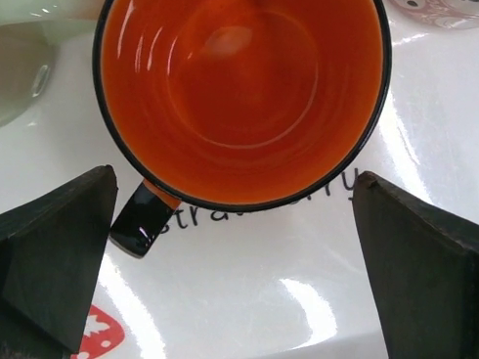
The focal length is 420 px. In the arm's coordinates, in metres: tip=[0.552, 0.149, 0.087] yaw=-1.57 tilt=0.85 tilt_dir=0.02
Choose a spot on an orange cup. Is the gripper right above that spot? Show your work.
Orange cup: pixel (241, 43)
Going straight down, the gripper lands at: (232, 180)
Offset right in the picture ≈ 0.003 m
Offset up in the picture ≈ 0.054 m
Picture right, in the arm's axes = (cos(yaw), sin(yaw)) = (cos(-1.57), sin(-1.57)) = (0.001, -1.000)
Picture up, in the arm's axes = (-sin(yaw), cos(yaw)) = (1.000, 0.001)
Move = offset right × picture right + offset up × picture up = 0.003 × (0.001, -1.000) + 0.054 × (1.000, 0.001) = (0.054, -0.003) m
New position = tip + move = (0.552, 0.149) + (0.054, -0.003) = (0.606, 0.146) m
Length of the move = √(0.054² + (-0.003)²) = 0.054 m
Lined up (within 0.02 m)? 0.054 ≥ 0.02, so no
